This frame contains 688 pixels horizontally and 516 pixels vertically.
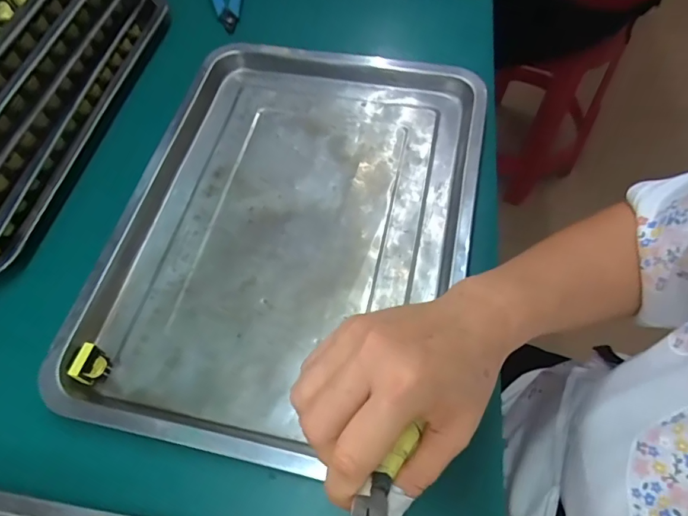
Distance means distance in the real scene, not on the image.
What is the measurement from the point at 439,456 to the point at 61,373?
0.267 meters

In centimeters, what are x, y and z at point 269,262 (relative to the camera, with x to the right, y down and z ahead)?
(-6.3, 0.4, 38.3)

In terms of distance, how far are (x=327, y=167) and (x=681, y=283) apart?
0.289 m

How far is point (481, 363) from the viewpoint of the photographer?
225mm

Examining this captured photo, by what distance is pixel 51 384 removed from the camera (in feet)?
1.048

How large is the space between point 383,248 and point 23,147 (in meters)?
0.332

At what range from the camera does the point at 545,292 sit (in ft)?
0.908

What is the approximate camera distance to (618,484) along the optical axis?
0.237m

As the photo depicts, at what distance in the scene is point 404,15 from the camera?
580mm

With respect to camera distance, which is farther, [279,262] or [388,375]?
[279,262]

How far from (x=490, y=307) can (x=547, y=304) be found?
43 millimetres

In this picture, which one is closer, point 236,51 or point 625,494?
point 625,494

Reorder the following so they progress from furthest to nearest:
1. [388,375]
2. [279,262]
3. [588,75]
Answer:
1. [588,75]
2. [279,262]
3. [388,375]

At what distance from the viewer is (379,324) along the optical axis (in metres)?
0.234

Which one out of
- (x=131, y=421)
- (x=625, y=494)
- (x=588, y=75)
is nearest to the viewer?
(x=625, y=494)

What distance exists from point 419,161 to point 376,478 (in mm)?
300

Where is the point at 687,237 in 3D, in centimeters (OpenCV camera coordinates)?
(20.4, -1.2, 27.0)

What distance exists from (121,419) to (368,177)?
277 mm

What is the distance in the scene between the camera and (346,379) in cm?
21.4

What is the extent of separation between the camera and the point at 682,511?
0.204 m

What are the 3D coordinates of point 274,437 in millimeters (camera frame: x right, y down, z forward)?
(-46, 120, 303)

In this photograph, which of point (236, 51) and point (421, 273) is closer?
point (421, 273)

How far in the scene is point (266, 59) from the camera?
49.0 centimetres
